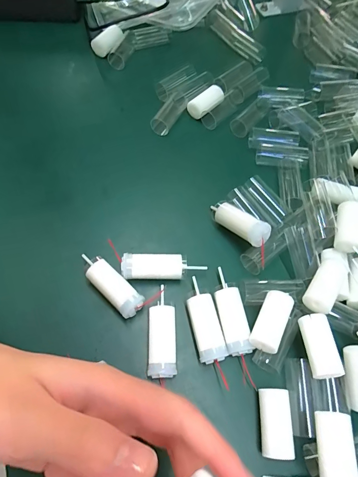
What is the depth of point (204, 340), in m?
0.231
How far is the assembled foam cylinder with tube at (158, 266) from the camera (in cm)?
26.4
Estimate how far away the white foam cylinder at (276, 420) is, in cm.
21.6
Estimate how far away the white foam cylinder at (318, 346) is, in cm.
22.5
